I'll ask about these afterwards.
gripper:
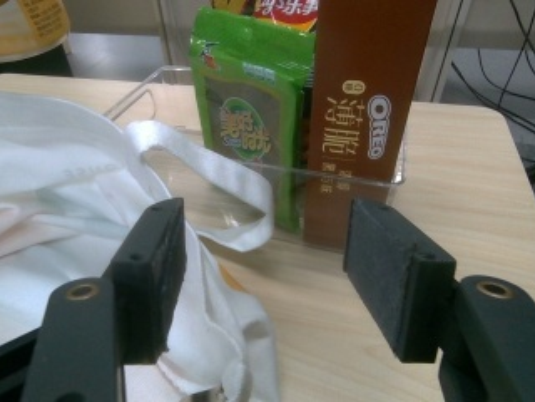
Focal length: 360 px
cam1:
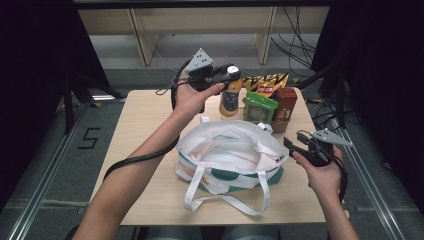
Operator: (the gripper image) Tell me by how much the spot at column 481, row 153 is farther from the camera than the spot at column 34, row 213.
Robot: 10.7 centimetres
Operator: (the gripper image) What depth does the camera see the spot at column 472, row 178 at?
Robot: 35.8 centimetres
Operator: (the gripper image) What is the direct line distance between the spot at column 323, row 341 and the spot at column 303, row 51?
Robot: 17.6 centimetres
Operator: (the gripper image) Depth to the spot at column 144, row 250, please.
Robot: 7.1 centimetres
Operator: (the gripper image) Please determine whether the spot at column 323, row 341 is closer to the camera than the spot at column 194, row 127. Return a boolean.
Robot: True
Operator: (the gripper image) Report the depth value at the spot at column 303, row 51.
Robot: 20.2 centimetres
